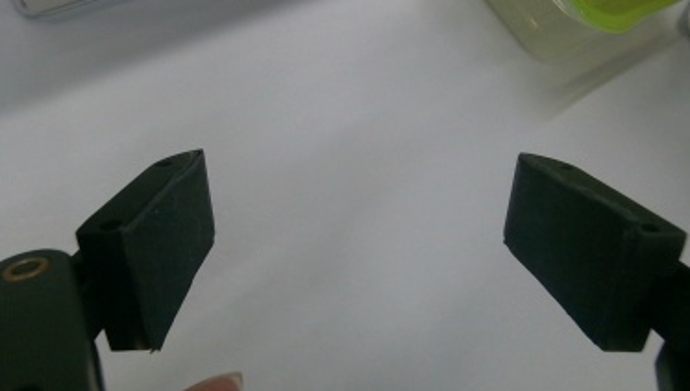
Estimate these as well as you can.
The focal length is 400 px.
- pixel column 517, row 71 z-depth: 245 mm
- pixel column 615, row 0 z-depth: 217 mm
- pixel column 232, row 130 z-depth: 193 mm
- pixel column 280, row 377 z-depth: 161 mm
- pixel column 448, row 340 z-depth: 181 mm
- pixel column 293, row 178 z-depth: 191 mm
